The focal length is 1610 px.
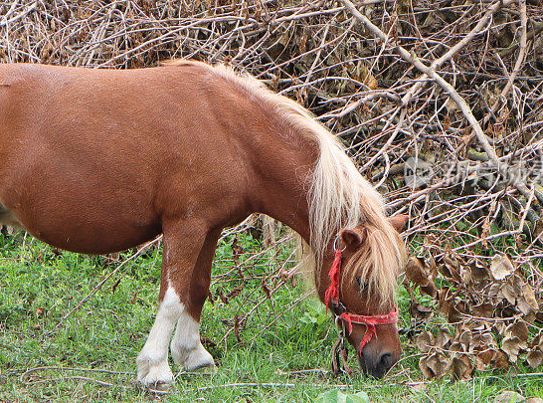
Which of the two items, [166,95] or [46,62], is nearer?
[166,95]

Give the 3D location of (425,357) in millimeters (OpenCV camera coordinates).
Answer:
(713, 725, 7510)

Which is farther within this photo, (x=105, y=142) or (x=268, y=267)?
(x=268, y=267)

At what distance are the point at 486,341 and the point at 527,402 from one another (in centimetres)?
65

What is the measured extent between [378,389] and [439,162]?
100 inches

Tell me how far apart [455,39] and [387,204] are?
2.95m

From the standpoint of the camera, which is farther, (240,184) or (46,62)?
(46,62)

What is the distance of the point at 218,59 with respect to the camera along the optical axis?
10253 mm

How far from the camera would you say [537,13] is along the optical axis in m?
11.1

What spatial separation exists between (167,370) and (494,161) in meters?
2.15

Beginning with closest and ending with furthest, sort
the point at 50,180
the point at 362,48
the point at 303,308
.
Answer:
the point at 50,180
the point at 303,308
the point at 362,48

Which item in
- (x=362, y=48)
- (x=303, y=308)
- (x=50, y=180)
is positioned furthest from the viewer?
(x=362, y=48)

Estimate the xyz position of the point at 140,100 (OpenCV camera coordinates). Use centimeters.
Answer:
(-61, -47, 749)

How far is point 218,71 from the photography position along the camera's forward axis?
7818mm

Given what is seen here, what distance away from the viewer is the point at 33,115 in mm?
7349

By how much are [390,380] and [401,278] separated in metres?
2.05

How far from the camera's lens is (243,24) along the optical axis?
10472 millimetres

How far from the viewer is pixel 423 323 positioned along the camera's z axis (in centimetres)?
877

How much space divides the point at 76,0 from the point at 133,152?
433cm

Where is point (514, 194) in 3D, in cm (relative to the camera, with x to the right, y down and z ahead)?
(146, -4, 969)

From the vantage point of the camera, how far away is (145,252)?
37.3 ft

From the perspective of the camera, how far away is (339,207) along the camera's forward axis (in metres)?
7.27

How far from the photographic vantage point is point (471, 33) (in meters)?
9.63
